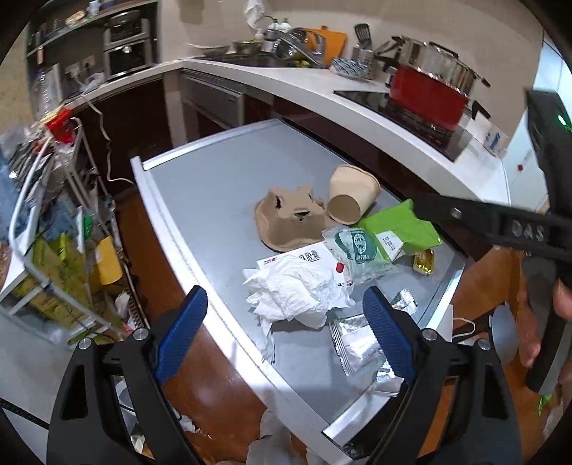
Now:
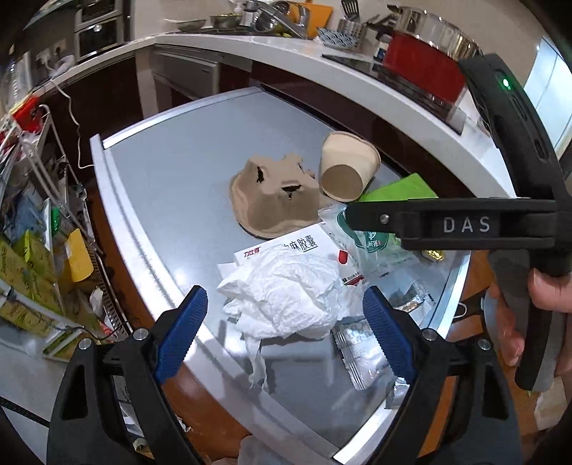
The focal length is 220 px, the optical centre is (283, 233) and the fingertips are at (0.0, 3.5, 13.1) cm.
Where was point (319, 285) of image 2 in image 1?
[313, 282]
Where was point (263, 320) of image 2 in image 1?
[275, 307]
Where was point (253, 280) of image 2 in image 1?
[269, 278]
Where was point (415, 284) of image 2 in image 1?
[401, 291]
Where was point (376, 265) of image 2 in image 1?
[362, 273]
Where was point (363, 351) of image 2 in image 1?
[351, 340]
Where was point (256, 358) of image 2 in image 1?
[267, 336]
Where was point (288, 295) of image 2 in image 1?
[292, 288]
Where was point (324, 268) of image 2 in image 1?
[320, 272]
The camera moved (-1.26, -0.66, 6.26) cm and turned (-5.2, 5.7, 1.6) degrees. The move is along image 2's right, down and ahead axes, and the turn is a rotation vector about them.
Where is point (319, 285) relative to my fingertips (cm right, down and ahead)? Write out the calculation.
In image 1: (313, 282)
Lens distortion: small
Without the rotation = (313, 282) rotated by (5.2, -5.7, -1.6) degrees = (292, 261)
Shift in x = 292 - 319 = -27 px
Pixels from centre = 292 - 283 = 9 px
Depth = (focal length * move right - pixels from centre * move ahead) / shift = (220 * (-1.26) - 9 * 6.26) / (-27) = (-277.2 - 56.34) / (-27) = -333.54 / (-27) = 12.4 cm
Right of the camera = (x - centre x) * depth / focal length = (319 - 283) * 12.4 / 220 = 2.0 cm
Down from the camera = (y - centre y) * depth / focal length = (285 - 233) * 12.4 / 220 = 2.9 cm
Offset = (right, down, depth) - fingertips = (2.0, 2.9, 12.4) - (0.0, 3.5, 13.1) = (2.0, -0.6, -0.7) cm
Between the fingers? maybe
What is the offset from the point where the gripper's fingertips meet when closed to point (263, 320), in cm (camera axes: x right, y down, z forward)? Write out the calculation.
In image 1: (275, 307)
Lens distortion: small
Without the rotation = (275, 307) rotated by (5.2, -5.7, -1.6) degrees = (255, 286)
Shift in y = 286 - 320 = -34 px
Pixels from centre = 286 - 233 = 53 px
Depth = (focal length * move down - pixels from centre * move ahead) / shift = (220 * (-0.66) - 53 * 6.26) / (-34) = (-145.2 - 331.78) / (-34) = -476.98 / (-34) = 14.0 cm
Right of the camera ~ -1.4 cm
Down from the camera ~ 5.9 cm
Offset = (right, down, depth) - fingertips = (-1.4, 5.9, 14.0) - (0.0, 3.5, 13.1) = (-1.4, 2.4, 0.9) cm
Between the fingers? no
